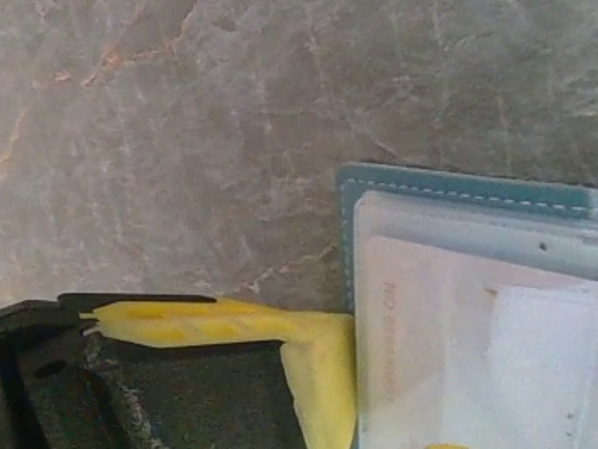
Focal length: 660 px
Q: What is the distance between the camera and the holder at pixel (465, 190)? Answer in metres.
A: Roughly 0.131 m
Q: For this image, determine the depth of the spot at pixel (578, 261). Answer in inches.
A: Roughly 4.5 in
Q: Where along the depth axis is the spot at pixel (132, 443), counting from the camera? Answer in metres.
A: Roughly 0.113 m
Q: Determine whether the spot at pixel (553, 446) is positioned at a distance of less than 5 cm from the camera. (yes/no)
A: No
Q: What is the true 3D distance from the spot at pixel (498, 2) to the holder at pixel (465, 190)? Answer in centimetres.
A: Roughly 3.5 cm
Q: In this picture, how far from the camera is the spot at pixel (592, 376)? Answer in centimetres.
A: Roughly 11.2 cm
